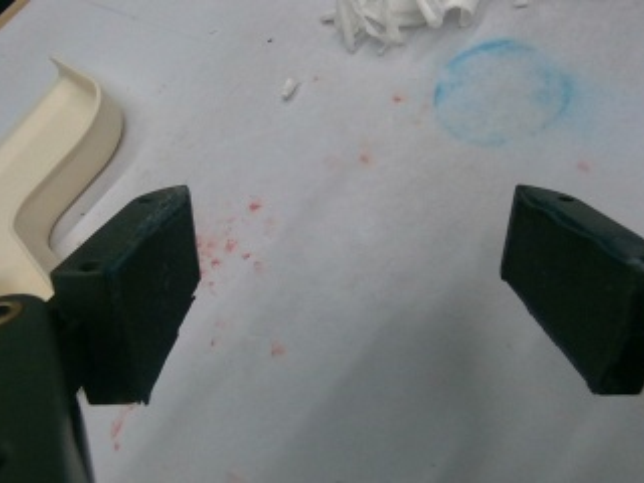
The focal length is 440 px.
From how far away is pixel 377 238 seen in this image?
14.2 centimetres

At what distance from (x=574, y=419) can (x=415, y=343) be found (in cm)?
4.2

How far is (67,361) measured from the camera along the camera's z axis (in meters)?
0.068

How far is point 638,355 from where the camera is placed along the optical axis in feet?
0.235

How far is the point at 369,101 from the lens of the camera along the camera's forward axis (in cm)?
17.1

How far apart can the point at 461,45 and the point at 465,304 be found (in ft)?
0.344

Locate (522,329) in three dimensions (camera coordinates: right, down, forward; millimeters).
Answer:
(53, 23, 115)

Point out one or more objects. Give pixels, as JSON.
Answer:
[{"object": "cream dustpan", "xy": [1, 216]}, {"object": "blue chalk ring", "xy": [504, 91]}]

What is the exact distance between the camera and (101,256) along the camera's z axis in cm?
7.5

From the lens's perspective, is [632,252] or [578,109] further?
[578,109]

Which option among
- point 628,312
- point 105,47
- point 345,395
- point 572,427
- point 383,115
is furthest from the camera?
point 105,47

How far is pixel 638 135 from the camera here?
0.127 metres

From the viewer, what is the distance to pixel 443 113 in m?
0.156

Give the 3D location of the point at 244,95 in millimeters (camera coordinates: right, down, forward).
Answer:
(-35, -67, 200)

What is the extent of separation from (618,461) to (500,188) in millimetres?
78

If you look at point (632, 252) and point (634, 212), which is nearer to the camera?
point (632, 252)

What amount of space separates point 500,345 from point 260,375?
0.232 ft

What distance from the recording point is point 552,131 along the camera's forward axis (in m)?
0.138
